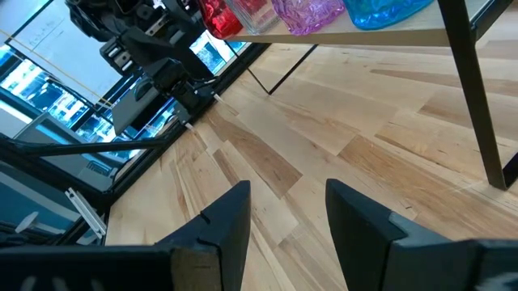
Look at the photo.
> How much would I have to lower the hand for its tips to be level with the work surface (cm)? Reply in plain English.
The tool tip's height over the work surface is 15.7 centimeters.
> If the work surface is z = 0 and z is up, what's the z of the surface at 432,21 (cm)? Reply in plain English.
Relative to the work surface, the height of the surface at 432,21 is 14.6 centimeters.
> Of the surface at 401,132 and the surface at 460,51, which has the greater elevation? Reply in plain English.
The one that's higher is the surface at 460,51.
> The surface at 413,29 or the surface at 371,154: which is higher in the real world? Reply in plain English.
Of the surface at 413,29 and the surface at 371,154, the surface at 413,29 is higher.
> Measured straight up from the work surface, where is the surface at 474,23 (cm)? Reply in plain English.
Measured up from the work surface, the surface at 474,23 is at 14.2 centimeters.
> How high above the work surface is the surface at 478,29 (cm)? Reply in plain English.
Measured up from the work surface, the surface at 478,29 is at 13.8 centimeters.
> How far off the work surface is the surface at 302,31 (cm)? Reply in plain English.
Measured up from the work surface, the surface at 302,31 is at 14.8 centimeters.
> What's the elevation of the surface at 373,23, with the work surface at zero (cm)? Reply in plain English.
The surface at 373,23 is 15.0 centimeters above the work surface.
